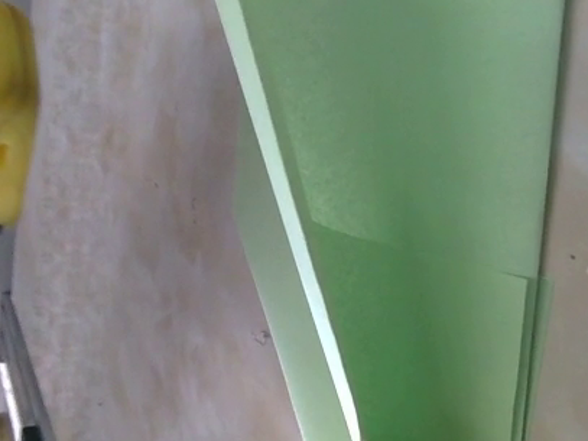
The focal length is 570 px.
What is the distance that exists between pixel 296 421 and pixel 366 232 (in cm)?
5.8

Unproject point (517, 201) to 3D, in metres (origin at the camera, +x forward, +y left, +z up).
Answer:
(0.077, -0.031, 0.003)

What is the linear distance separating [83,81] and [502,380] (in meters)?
0.300

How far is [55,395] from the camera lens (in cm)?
36.5

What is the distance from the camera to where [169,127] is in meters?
0.206

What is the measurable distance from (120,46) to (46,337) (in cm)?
22.4

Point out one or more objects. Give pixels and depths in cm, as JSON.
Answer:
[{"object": "paper", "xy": [429, 129], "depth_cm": 8.4}]

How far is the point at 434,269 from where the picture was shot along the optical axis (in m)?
0.084

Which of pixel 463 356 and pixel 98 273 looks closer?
pixel 463 356

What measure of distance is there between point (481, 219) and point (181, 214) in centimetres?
13.1

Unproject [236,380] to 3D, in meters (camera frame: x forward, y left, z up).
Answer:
(0.154, 0.016, -0.044)

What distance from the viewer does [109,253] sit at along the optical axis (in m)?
0.270

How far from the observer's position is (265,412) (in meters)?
0.140

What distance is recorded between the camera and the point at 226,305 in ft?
0.531

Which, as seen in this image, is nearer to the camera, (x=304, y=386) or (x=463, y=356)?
(x=463, y=356)

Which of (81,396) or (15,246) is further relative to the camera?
(15,246)

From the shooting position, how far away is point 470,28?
8.0 centimetres

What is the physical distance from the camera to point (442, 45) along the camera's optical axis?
8.2 cm
